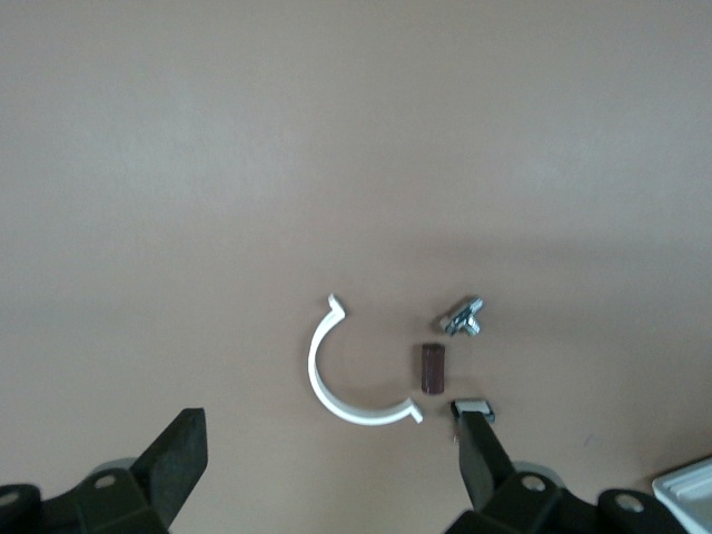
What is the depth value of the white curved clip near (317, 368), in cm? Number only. 56.6
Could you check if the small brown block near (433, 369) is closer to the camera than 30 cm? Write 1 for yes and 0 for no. 0
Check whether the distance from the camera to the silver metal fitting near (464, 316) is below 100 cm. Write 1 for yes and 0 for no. 1
